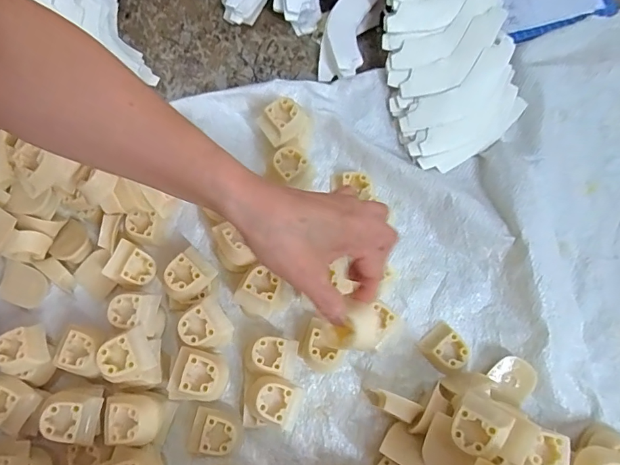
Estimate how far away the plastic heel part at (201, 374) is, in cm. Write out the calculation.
Endpoints: (170, 374), (229, 374)
True size ≈ 4.9 cm
Size in pixels = 229 − 170 = 59 px
Focal length ≈ 420 px
Distance from the camera = focal length × true size ÷ size in pixels = 420 × 4.9 ÷ 59 = 34.9 cm
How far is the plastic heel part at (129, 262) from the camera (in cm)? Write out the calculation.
Endpoints: (111, 255), (152, 279)
True size ≈ 4.6 cm
Size in pixels = √((152 − 111)² + (279 − 255)²) = 48 px
Distance from the camera = focal length × true size ÷ size in pixels = 420 × 4.6 ÷ 48 = 40.2 cm
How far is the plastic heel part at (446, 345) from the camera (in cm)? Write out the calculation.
Endpoints: (428, 331), (464, 367)
True size ≈ 4.9 cm
Size in pixels = √((464 − 428)² + (367 − 331)²) = 51 px
Distance from the camera = focal length × true size ÷ size in pixels = 420 × 4.9 ÷ 51 = 40.4 cm
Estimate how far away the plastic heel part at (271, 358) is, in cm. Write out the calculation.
Endpoints: (247, 350), (296, 358)
True size ≈ 4.7 cm
Size in pixels = √((296 − 247)² + (358 − 350)²) = 50 px
Distance from the camera = focal length × true size ÷ size in pixels = 420 × 4.7 ÷ 50 = 39.5 cm
